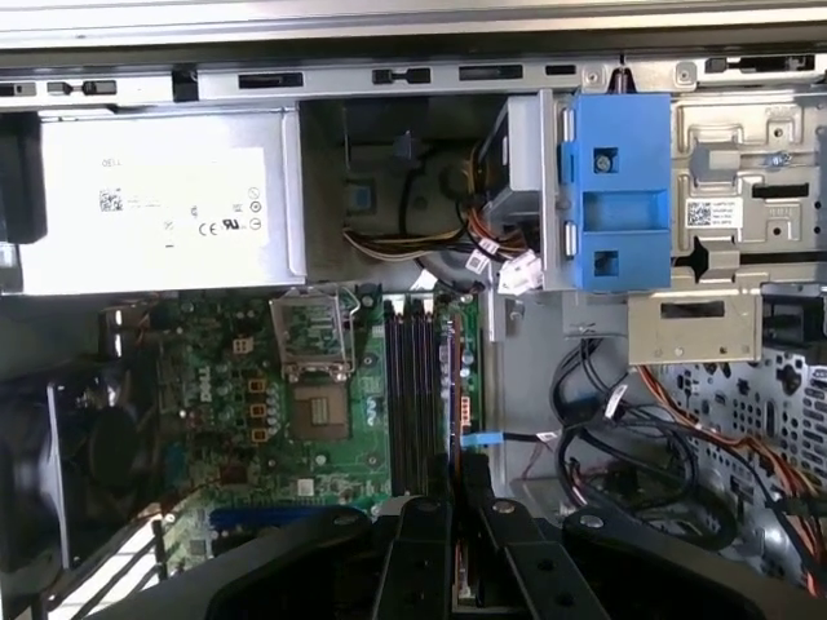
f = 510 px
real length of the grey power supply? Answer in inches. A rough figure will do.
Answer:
Approximately 4 inches.
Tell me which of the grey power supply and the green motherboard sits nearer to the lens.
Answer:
That's the grey power supply.
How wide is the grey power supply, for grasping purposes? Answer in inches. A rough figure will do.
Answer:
The grey power supply: about 3 inches.
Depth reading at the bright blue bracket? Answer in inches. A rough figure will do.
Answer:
Estimated at 9 inches.
